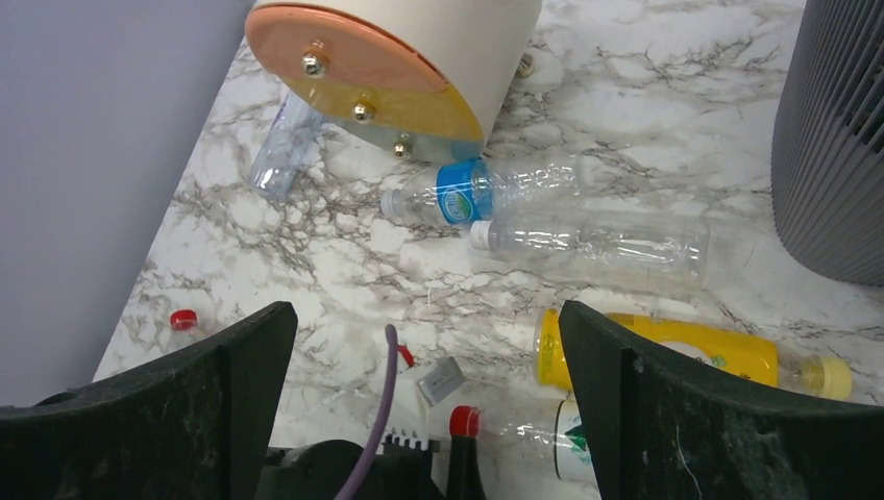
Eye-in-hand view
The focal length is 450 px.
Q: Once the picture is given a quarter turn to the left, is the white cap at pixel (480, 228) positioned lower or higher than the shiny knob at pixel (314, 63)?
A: higher
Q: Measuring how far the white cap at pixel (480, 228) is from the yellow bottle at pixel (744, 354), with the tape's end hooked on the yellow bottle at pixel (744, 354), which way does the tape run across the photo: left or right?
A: left
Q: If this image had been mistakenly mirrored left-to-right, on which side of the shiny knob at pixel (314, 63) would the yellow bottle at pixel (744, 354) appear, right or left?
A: left
